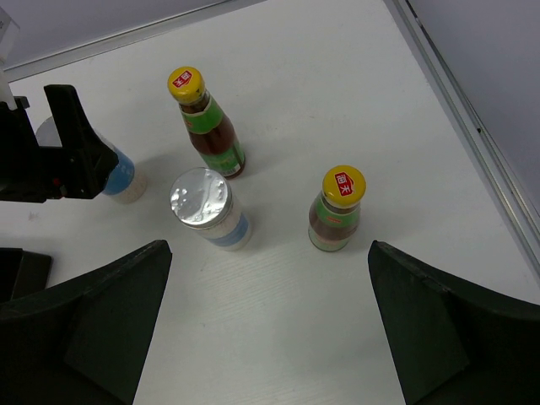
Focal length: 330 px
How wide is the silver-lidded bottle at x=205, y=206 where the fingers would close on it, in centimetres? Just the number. 5.2
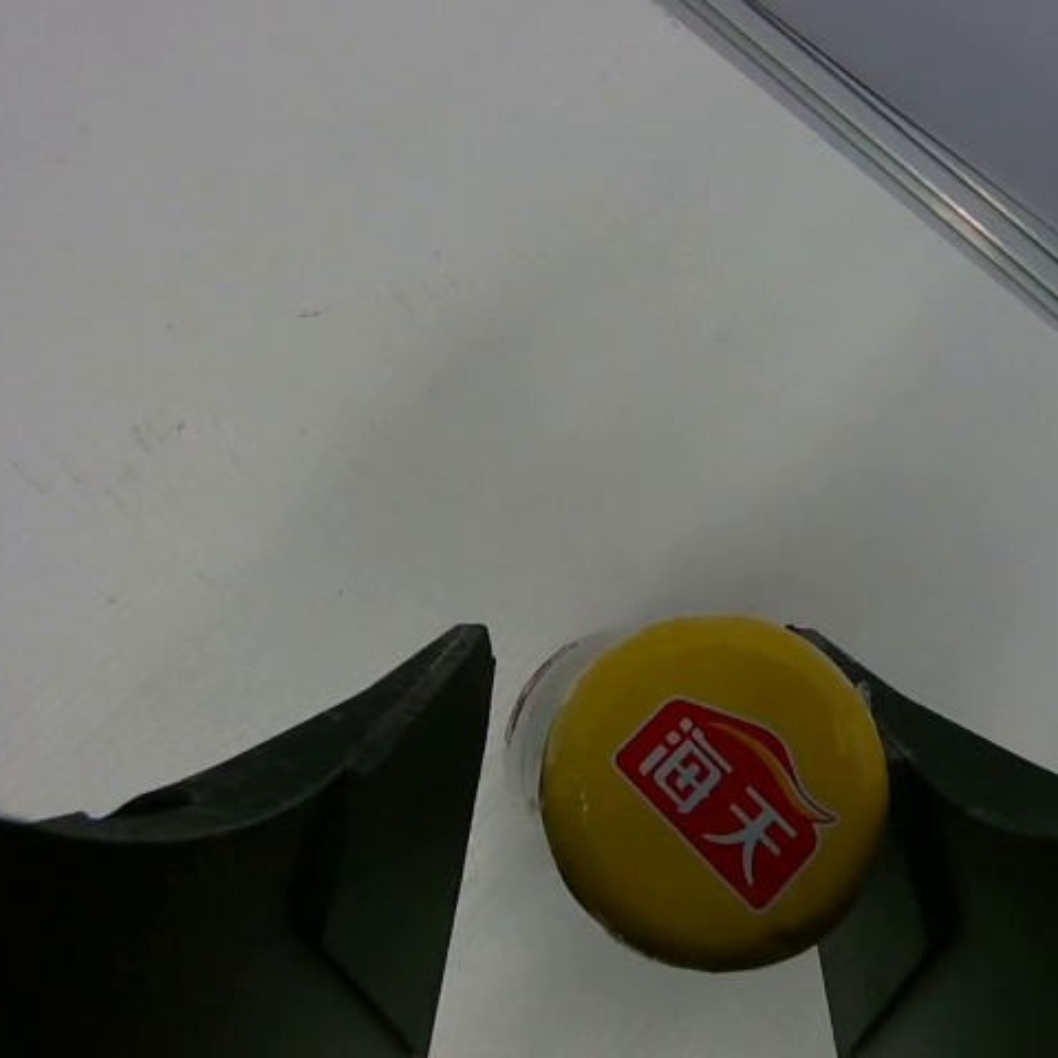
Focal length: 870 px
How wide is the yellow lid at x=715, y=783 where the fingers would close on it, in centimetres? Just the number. 3.2
